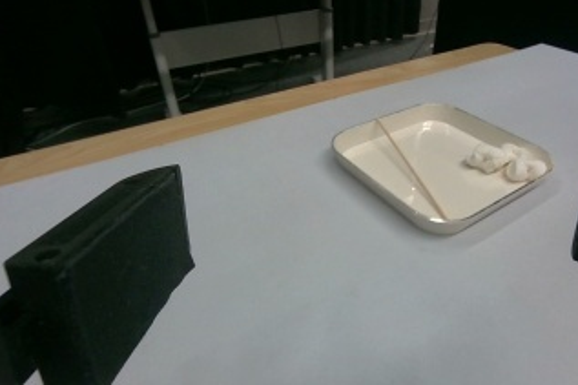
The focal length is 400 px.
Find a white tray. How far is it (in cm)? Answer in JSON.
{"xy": [434, 132], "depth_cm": 40.6}
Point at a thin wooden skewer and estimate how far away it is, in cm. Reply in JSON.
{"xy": [429, 197], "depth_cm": 31.9}
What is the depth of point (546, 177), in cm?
34.2
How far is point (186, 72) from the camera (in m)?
2.084
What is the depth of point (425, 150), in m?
0.378
